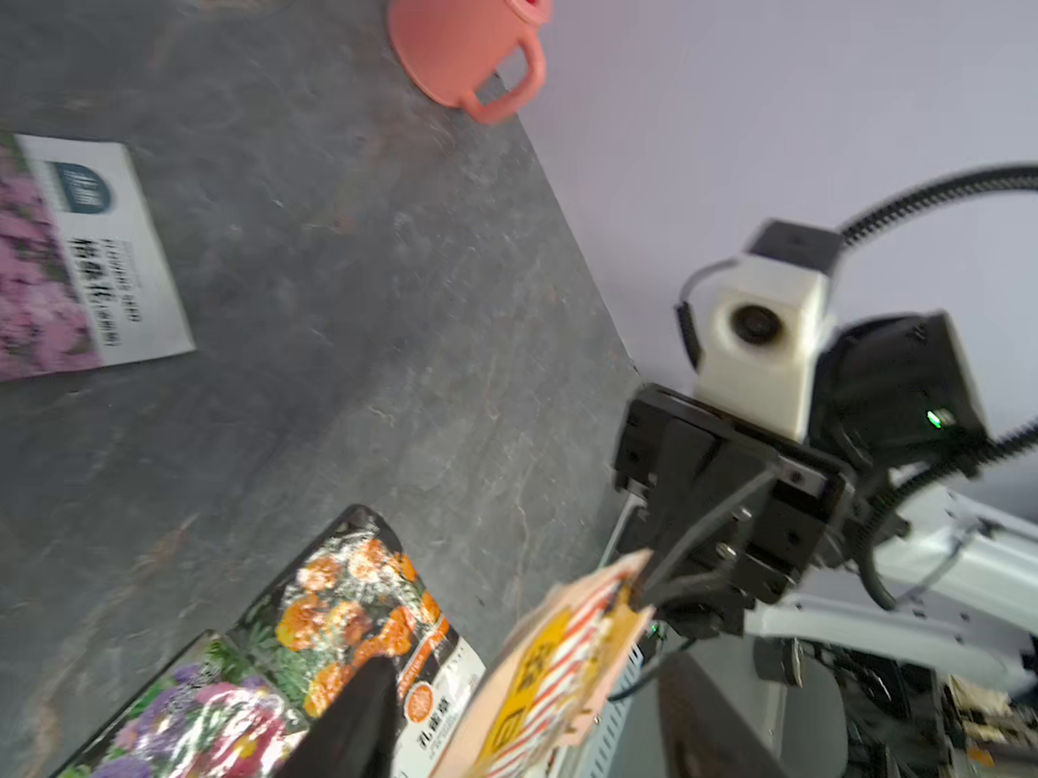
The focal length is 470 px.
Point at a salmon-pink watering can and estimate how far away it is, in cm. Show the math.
Position in the image: (450, 36)
Opposite edges: (400, 61), (544, 61)
Size in the image = 544 - 400 = 144 px
Actual size ≈ 13.2 cm
Depth = focal length × actual size / size in the image = 470 × 13.2 / 144 = 43.1 cm
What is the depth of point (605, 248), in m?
0.664
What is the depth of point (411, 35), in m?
0.422
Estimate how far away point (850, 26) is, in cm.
44.8
